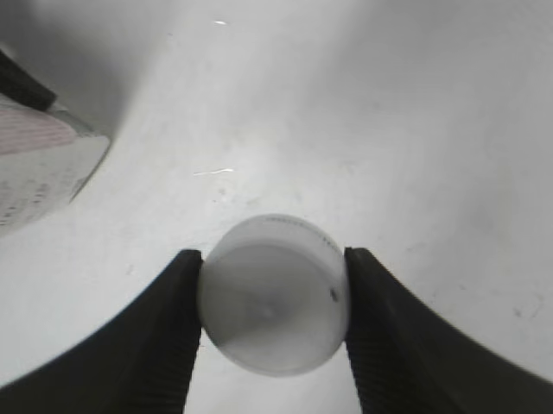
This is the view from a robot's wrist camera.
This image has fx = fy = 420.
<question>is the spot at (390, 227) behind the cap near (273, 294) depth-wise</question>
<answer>Yep.</answer>
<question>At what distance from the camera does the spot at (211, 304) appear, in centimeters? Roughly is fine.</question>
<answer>10cm.</answer>
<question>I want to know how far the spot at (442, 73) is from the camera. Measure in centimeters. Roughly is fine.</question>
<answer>20cm.</answer>
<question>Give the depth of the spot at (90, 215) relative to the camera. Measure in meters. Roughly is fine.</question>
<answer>0.24m.</answer>
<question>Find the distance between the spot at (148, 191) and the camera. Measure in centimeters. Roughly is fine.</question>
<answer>23cm.</answer>
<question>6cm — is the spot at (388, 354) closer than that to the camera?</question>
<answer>Nope.</answer>
